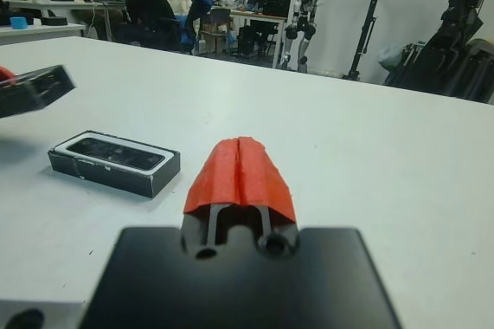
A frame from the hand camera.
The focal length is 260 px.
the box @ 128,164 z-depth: 21cm
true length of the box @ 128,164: 11cm
